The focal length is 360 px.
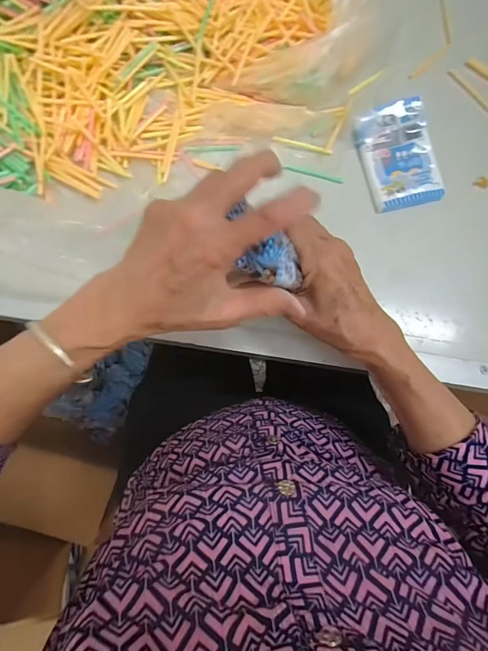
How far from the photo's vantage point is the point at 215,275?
23.7cm

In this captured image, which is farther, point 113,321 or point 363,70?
point 363,70

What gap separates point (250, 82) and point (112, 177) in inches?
6.57

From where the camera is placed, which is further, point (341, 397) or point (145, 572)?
point (341, 397)

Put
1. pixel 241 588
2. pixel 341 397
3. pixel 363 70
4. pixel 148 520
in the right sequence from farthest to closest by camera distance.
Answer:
pixel 341 397 → pixel 363 70 → pixel 148 520 → pixel 241 588

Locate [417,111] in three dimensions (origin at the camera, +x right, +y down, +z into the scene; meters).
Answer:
(0.177, -0.218, 0.366)

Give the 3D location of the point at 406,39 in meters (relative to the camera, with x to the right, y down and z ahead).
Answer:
(0.172, -0.303, 0.380)

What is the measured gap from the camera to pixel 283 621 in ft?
0.601

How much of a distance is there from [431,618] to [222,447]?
0.194 metres

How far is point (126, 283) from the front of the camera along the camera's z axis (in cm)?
22.7

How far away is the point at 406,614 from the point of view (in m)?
0.201

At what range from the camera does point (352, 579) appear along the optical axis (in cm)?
21.8

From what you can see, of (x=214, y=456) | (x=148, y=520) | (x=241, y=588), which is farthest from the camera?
(x=214, y=456)

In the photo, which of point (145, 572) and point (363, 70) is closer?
point (145, 572)

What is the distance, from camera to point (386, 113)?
36.7 cm

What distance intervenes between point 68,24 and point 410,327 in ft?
1.437

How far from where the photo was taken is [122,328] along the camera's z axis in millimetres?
230

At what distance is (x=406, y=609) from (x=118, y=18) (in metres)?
0.533

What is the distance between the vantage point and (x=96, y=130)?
13.80 inches

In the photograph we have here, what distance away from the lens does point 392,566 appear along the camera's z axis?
0.741 ft

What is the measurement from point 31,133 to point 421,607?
1.607 ft

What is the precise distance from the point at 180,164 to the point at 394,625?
0.391 meters

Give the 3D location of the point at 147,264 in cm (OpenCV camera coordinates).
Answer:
(-6.0, -3.8, 22.3)
